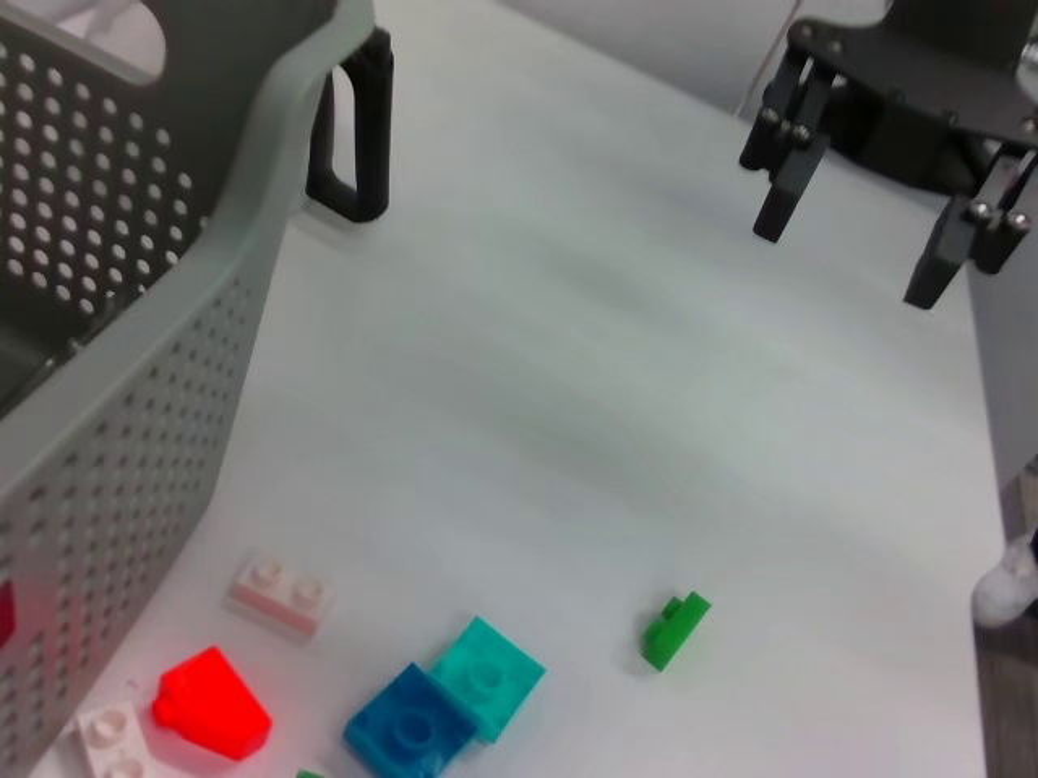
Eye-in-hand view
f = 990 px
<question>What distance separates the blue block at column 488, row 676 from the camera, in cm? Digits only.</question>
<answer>34.3</answer>
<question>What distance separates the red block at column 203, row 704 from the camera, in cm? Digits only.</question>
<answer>29.7</answer>
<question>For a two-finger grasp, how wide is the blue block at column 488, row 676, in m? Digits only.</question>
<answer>0.030</answer>
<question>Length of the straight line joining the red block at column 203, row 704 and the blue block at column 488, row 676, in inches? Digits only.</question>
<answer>3.8</answer>
